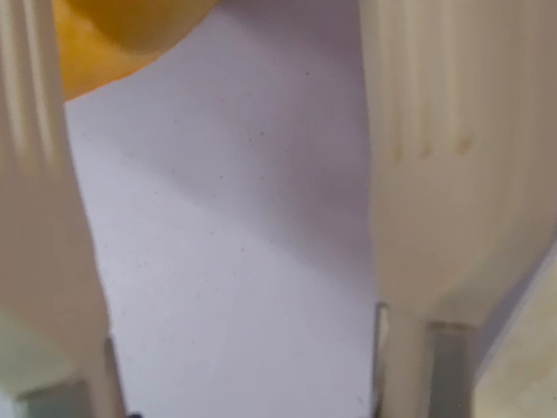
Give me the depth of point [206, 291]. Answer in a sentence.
Point [206, 291] sits about 14.4 centimeters away.
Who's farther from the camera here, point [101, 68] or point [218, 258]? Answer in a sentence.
Point [218, 258] is the farther one.
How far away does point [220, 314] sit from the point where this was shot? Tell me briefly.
Estimated at 14.8 centimeters.
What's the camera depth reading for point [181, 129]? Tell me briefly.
Around 12.4 centimeters.
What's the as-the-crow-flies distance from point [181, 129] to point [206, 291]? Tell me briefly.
4.5 centimeters or so.
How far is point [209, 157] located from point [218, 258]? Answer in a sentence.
I get 2.8 centimeters.
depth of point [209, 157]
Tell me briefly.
Roughly 12.8 centimeters from the viewpoint.
